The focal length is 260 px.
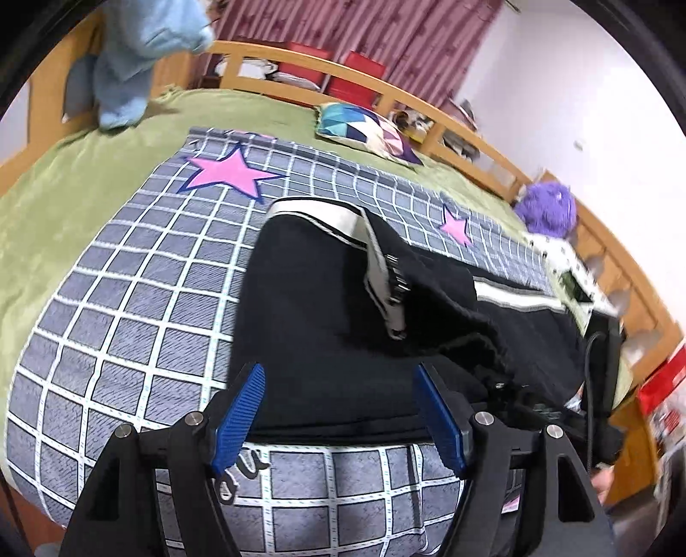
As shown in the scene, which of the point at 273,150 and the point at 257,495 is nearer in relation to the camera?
the point at 257,495

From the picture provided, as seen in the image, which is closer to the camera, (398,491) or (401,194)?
(398,491)

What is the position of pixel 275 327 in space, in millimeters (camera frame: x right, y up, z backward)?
(-47, -22, -192)

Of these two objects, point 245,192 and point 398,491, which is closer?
point 398,491

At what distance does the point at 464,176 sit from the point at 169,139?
1299 mm

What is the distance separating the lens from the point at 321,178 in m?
0.45

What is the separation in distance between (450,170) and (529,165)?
0.93 meters

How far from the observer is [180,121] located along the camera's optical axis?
46.8 cm

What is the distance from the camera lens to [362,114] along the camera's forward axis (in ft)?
2.41

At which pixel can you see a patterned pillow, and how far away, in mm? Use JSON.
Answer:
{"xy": [365, 133], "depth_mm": 692}

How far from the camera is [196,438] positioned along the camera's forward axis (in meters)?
0.06

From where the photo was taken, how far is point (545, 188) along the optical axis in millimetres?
1058

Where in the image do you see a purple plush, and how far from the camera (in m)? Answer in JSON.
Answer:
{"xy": [549, 206], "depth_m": 1.026}

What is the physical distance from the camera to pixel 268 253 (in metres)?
0.24

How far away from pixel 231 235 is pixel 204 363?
0.508 ft

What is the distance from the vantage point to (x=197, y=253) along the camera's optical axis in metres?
0.23

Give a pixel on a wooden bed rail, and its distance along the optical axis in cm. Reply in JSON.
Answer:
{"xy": [386, 99], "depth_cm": 85.6}

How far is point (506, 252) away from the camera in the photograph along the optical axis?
23.75 inches

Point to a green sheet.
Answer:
(64, 184)

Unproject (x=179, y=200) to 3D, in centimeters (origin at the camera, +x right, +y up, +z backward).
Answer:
(-20.2, 12.3, -27.3)

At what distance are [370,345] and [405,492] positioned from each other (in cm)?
12.3
